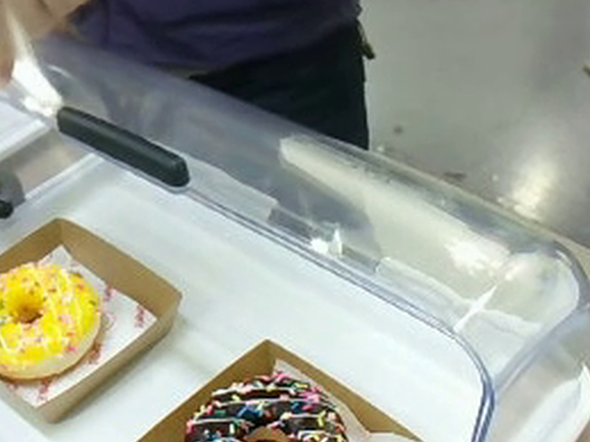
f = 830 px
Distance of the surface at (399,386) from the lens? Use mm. 513
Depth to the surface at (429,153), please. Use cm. 221.2
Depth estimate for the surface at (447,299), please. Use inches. 13.7
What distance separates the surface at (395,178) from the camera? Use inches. 16.0
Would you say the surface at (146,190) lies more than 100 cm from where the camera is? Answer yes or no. no
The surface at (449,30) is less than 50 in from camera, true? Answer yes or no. no
